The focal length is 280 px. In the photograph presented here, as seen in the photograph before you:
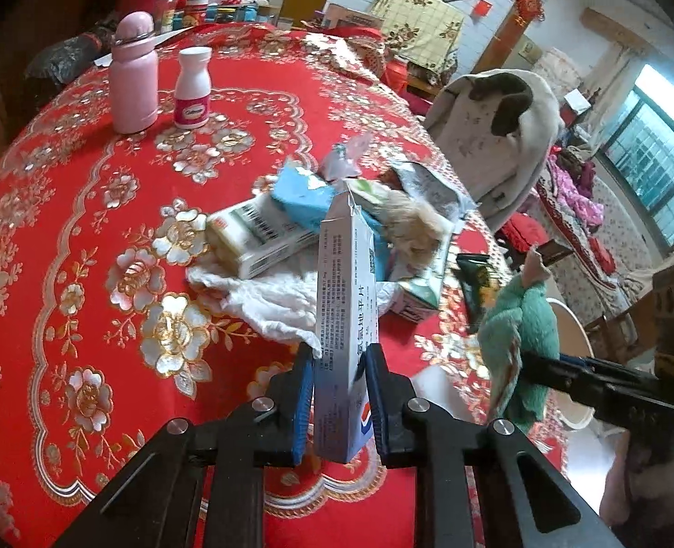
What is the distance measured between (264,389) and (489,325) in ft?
0.51

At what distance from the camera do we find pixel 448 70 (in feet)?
7.42

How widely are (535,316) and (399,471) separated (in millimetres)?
147

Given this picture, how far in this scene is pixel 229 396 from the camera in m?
0.17

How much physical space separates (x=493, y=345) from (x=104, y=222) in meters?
0.34

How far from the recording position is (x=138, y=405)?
14.1 cm

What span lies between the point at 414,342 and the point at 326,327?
0.456 feet

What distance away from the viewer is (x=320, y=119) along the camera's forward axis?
0.40 meters

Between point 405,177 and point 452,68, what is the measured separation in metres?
3.02

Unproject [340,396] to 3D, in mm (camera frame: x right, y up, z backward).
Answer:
(2, -53, -115)

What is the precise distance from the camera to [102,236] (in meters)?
0.19

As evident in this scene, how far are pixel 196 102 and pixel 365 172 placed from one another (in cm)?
24.0

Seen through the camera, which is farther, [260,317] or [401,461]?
[260,317]

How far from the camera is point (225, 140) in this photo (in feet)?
1.01

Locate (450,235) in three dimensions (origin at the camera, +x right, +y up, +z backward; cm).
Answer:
(11.5, 3.9, -27.1)

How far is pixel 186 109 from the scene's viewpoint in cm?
27.4

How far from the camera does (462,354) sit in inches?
9.64

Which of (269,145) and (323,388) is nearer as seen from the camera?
(323,388)

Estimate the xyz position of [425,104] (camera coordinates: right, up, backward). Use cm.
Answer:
(58.9, 114.4, -158.9)

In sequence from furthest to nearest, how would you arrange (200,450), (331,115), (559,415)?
(331,115) > (559,415) > (200,450)

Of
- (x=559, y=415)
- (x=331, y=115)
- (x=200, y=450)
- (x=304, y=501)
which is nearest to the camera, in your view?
(x=200, y=450)

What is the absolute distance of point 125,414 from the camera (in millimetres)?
133
